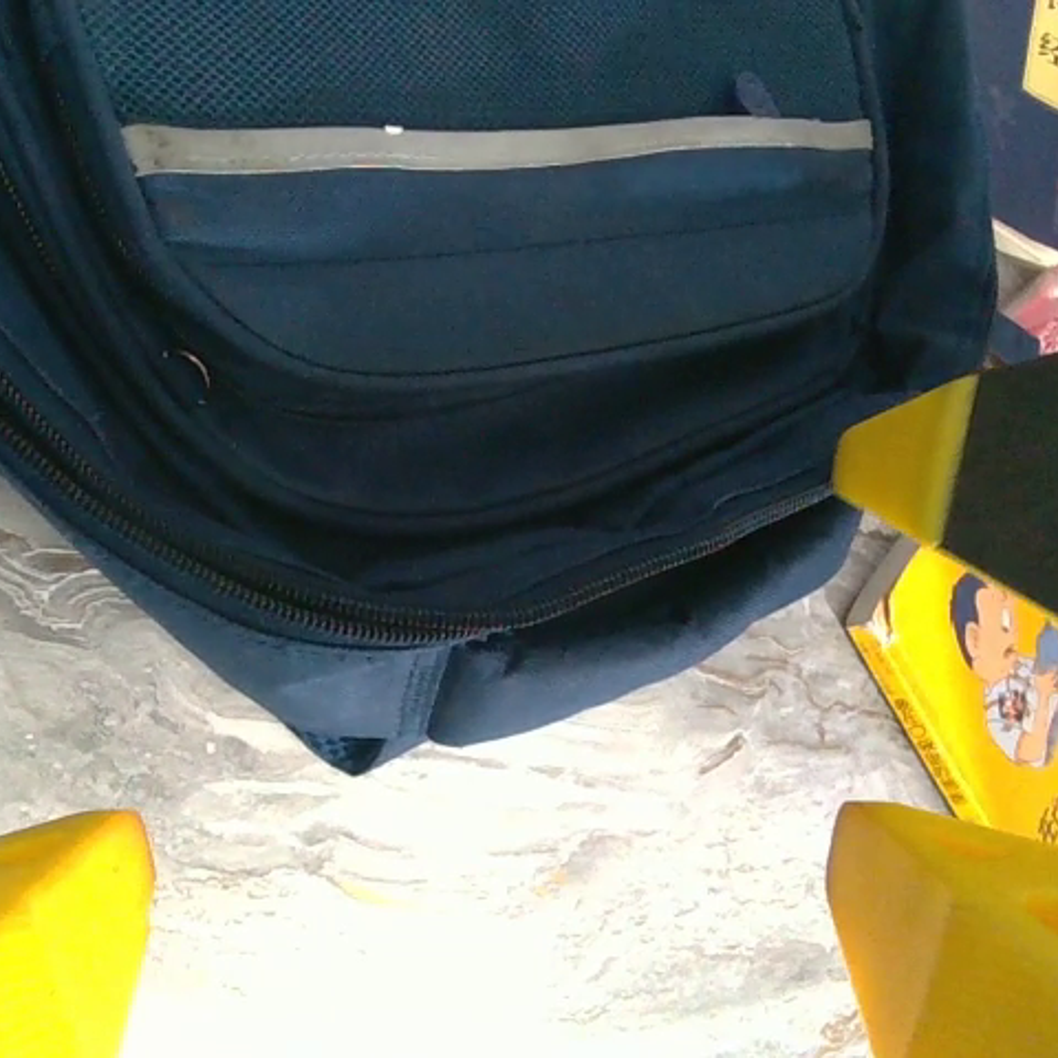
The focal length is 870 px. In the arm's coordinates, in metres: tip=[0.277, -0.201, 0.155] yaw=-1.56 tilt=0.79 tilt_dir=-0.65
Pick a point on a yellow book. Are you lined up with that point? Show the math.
Yellow book: at (1039, 732)
Going straight down, the gripper lands at: (185, 743)
Gap right in the picture ≈ 0.366 m
Gap up in the picture ≈ -0.012 m
Picture right, in the arm's axes = (cos(yaw), sin(yaw)) = (cos(-1.56), sin(-1.56)) = (0.011, -1.000)
Picture up, in the arm's axes = (-sin(yaw), cos(yaw)) = (1.000, 0.011)
Move = gap right × picture right + gap up × picture up = 0.366 × (0.011, -1.000) + (-0.012) × (1.000, 0.011) = (-0.008, -0.366) m
Target = tip + move = (0.277, -0.201) + (-0.008, -0.366) = (0.269, -0.567) m
Length of the move = √((-0.008)² + (-0.366)²) = 0.366 m
Lined up (within 0.02 m)? 0.366 ≥ 0.02, so no
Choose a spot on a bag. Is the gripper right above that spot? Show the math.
Bag: at (435, 342)
Going straight down, the gripper lands at: (185, 743)
Gap right in the picture ≈ 0.034 m
Gap up in the picture ≈ 0.089 m
Picture right, in the arm's axes = (cos(yaw), sin(yaw)) = (cos(-1.56), sin(-1.56)) = (0.011, -1.000)
Picture up, in the arm's axes = (-sin(yaw), cos(yaw)) = (1.000, 0.011)
Move = gap right × picture right + gap up × picture up = 0.034 × (0.011, -1.000) + 0.089 × (1.000, 0.011) = (0.089, -0.033) m
Target = tip + move = (0.277, -0.201) + (0.089, -0.033) = (0.366, -0.234) m
Length of the move = √(0.089² + (-0.033)²) = 0.095 m
Lined up (within 0.02 m)? 0.095 ≥ 0.02, so no
